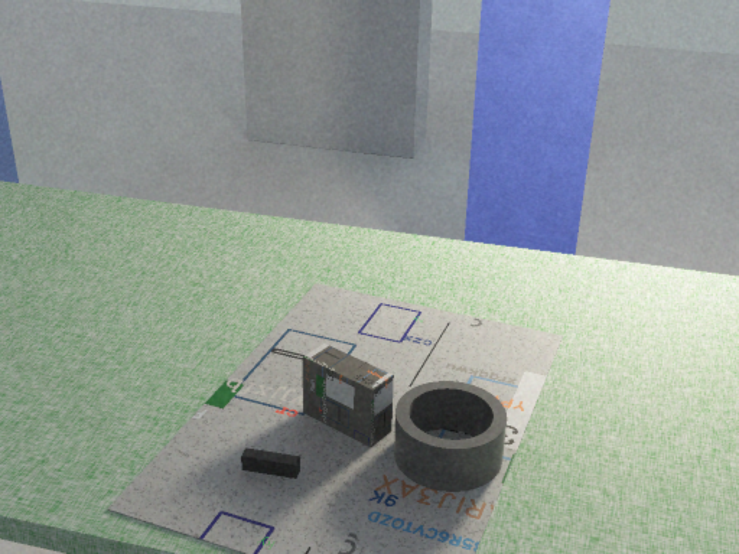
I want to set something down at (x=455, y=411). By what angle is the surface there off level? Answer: 90 deg
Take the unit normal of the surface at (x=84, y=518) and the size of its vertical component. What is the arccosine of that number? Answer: 0 deg
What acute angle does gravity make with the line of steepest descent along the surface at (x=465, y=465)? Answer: 0 deg
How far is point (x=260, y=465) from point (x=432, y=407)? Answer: 0.170m
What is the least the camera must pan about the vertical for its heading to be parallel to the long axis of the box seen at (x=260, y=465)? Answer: 78 deg
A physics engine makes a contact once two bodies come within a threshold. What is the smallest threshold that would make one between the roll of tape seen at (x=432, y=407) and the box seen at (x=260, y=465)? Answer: 0.087m
